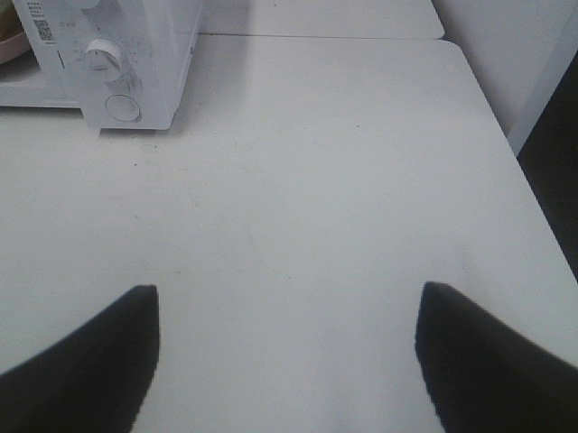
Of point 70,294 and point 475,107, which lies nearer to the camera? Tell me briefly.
point 70,294
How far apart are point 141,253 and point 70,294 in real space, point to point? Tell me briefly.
~6.7 cm
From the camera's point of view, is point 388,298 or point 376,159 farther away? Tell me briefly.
Farther: point 376,159
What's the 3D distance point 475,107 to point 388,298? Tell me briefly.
Close to 32.3 cm.
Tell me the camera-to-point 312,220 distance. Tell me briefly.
About 45.4 cm from the camera.
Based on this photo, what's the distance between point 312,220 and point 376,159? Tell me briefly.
approx 12.2 cm
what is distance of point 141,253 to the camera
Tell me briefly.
42.4 cm.
